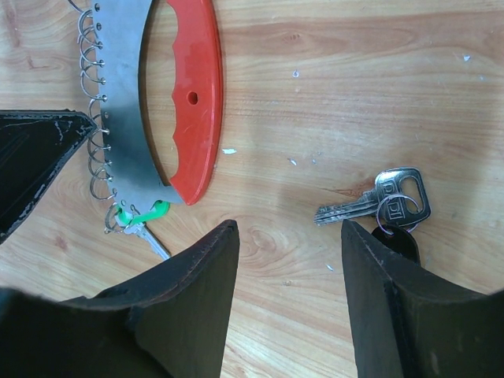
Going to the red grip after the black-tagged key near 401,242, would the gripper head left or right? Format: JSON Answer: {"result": "left"}
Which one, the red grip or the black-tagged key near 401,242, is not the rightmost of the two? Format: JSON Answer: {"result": "the red grip"}
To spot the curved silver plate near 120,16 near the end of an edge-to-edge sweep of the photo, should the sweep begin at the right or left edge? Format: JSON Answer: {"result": "right"}
